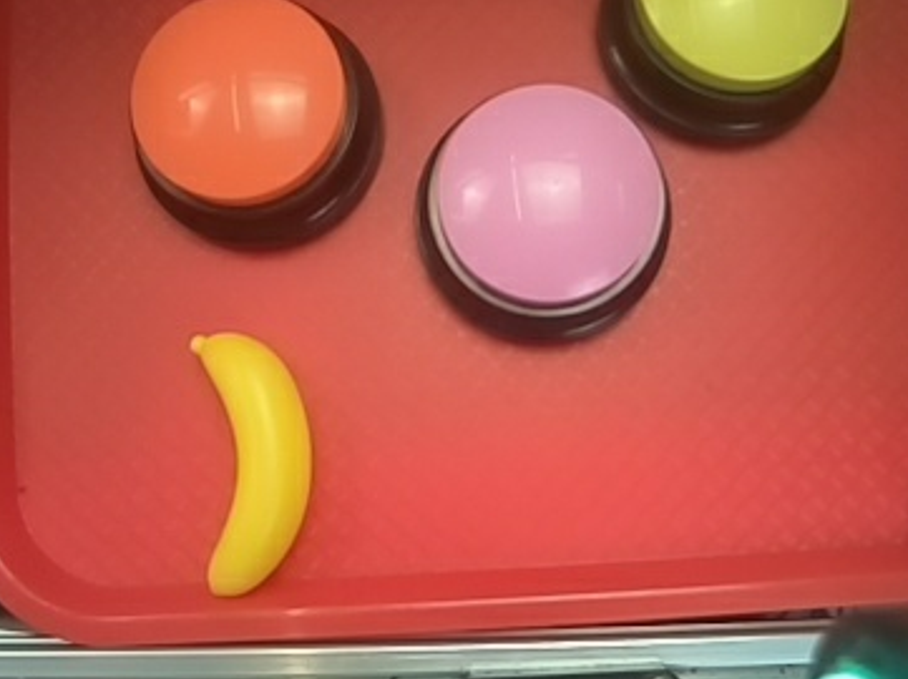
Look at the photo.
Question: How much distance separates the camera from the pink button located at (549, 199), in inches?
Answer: 10.3

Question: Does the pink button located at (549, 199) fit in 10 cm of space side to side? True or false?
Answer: true

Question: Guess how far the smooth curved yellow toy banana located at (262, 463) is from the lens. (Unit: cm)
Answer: 27.1

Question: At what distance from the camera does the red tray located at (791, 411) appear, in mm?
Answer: 294

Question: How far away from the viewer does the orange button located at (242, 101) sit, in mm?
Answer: 260

